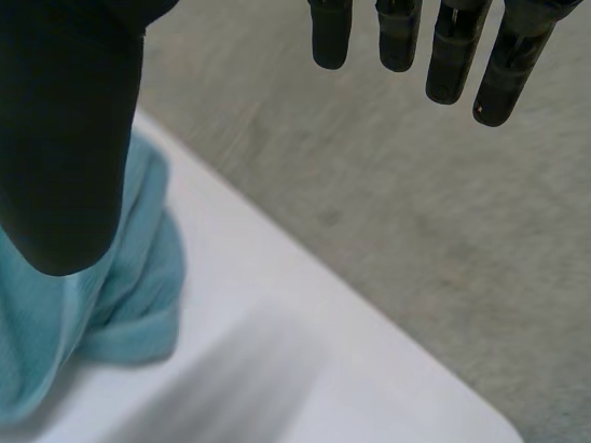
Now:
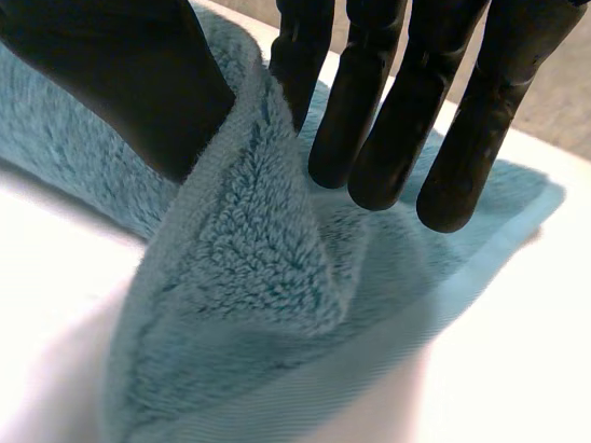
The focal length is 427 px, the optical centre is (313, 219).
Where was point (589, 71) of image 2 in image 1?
[510, 335]
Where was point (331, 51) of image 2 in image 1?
[295, 241]
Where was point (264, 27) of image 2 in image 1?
[241, 204]
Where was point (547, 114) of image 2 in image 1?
[469, 358]
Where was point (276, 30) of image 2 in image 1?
[251, 209]
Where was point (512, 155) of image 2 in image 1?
[417, 408]
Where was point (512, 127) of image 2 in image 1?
[437, 358]
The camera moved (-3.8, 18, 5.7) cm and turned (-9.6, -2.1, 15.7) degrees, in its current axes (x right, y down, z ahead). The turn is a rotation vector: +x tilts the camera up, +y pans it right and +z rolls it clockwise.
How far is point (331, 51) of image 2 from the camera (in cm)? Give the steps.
Match in image 1: (295, 241)
Lens distortion: small
Without the rotation = (295, 241) rotated by (9.6, 2.1, -15.7) degrees = (307, 172)
Shift in y = 172 - 51 = 121 px
Pixels from centre = 172 - 219 = -47 px
Depth = (focal length × move down - pixels from centre × move ahead) / shift = (427 × 18 - (-47) × 5.7) / 121 = (7686 - (-267.9)) / 121 = 7953.9 / 121 = 65.7 cm
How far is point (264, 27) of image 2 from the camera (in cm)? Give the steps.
Match in image 1: (241, 204)
Lens distortion: small
Without the rotation = (241, 204) rotated by (9.6, 2.1, -15.7) degrees = (245, 151)
Shift in y = 151 - 27 = 124 px
Pixels from centre = 151 - 219 = -68 px
Depth = (focal length × move down - pixels from centre × move ahead) / shift = (427 × 18 - (-68) × 5.7) / 124 = (7686 - (-387.6)) / 124 = 8073.6 / 124 = 65.1 cm
